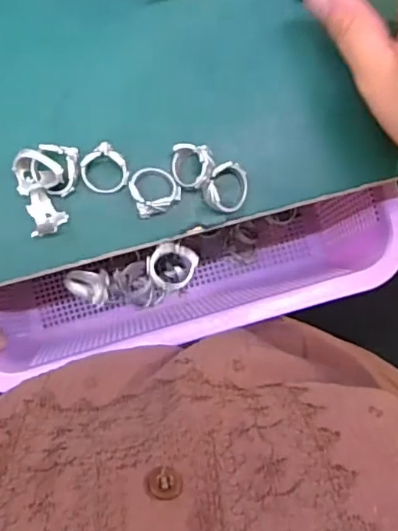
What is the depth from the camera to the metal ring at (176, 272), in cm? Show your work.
Edge pixels: (146, 267), (198, 267)
Actual size across the line of sight ≈ 2.8 cm
Apparent size = 198 - 146 = 52 px
Focal length ≈ 560 px
Depth = focal length * actual size / apparent size = 560 * 2.8 / 52 = 30.2 cm
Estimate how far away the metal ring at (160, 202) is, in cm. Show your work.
Edge pixels: (144, 167), (163, 213)
Actual size across the line of sight ≈ 2.5 cm
Apparent size = sqrt((163 - 144)^2 + (213 - 167)^2) = 50 px
Depth = focal length * actual size / apparent size = 560 * 2.5 / 50 = 28.0 cm
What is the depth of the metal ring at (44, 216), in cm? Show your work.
Edge pixels: (41, 188), (41, 237)
Actual size across the line of sight ≈ 2.5 cm
Apparent size = 237 - 188 = 49 px
Depth = focal length * actual size / apparent size = 560 * 2.5 / 49 = 28.6 cm
